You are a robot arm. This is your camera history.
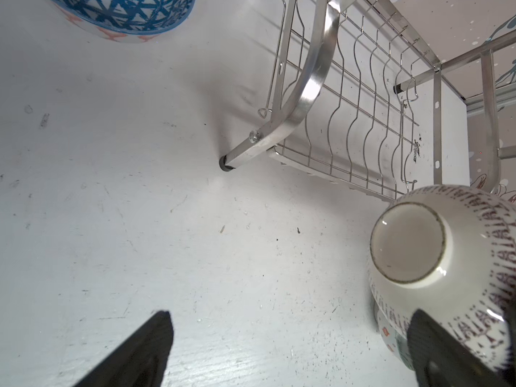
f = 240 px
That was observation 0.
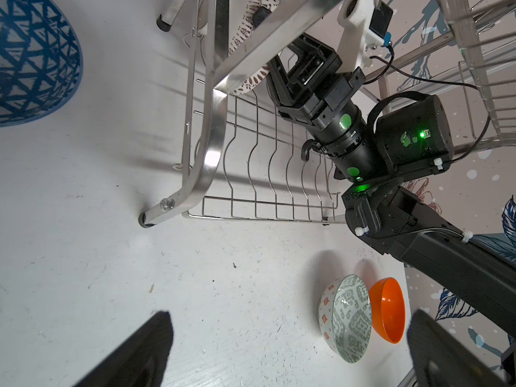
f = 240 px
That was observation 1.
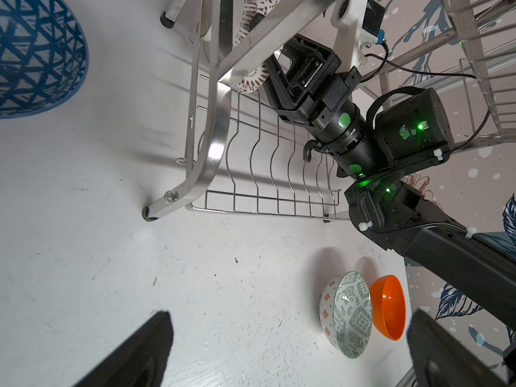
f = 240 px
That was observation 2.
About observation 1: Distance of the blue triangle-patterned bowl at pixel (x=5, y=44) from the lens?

8.5 inches

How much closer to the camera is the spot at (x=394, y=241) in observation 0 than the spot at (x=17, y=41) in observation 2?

3.1 inches

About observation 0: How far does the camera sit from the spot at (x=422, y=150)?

18.8 inches

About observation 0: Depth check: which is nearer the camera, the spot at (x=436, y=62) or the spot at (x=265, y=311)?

The spot at (x=265, y=311)

